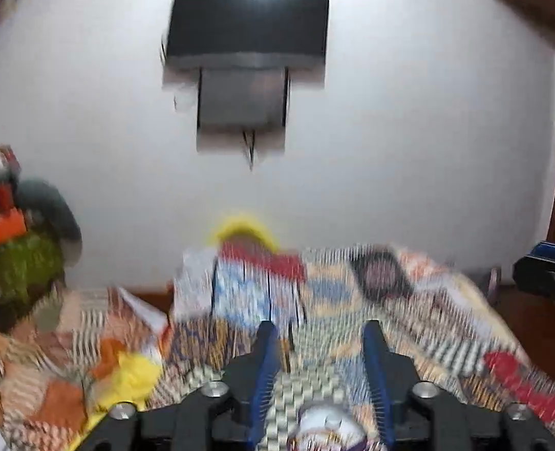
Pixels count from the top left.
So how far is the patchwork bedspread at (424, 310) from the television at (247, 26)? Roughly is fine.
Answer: It comes to 1.3 m.
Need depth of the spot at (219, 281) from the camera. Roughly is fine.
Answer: Maybe 0.7 m.
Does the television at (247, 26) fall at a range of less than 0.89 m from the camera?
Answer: No
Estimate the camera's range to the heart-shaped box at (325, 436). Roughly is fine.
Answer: Estimated at 0.3 m.
